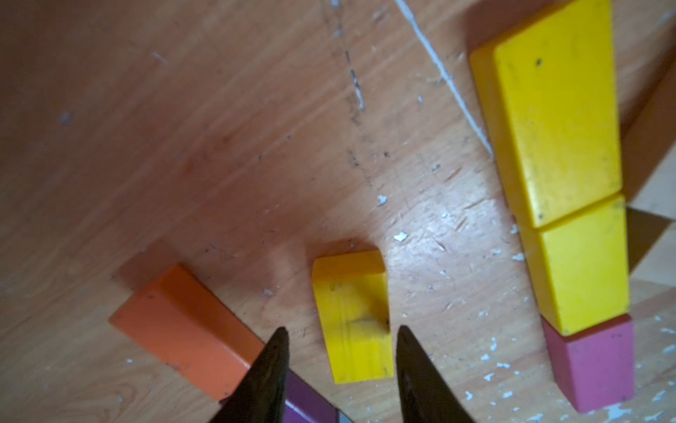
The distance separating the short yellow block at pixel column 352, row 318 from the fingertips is 0.9 centimetres.
